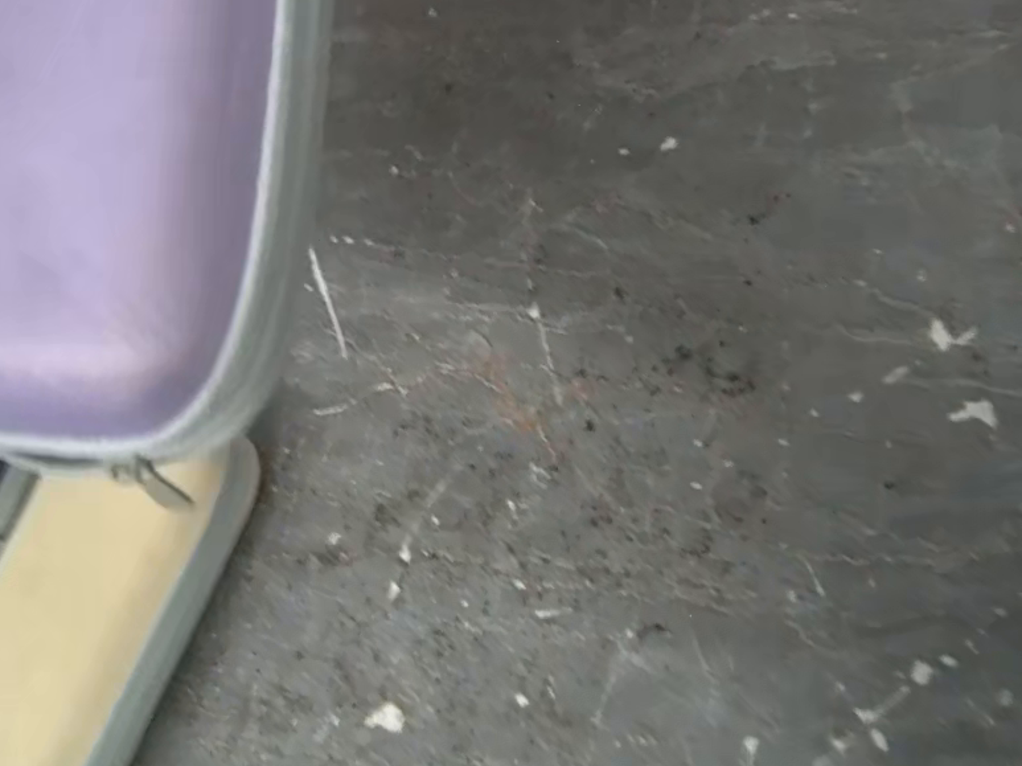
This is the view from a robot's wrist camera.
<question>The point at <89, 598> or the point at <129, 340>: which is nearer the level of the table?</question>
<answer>the point at <89, 598></answer>
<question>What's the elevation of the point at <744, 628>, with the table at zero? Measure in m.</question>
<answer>0.000m</answer>
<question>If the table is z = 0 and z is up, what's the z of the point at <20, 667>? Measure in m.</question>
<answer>0.047m</answer>
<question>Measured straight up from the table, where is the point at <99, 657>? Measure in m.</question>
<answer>0.041m</answer>
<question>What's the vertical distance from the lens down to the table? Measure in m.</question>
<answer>0.286m</answer>
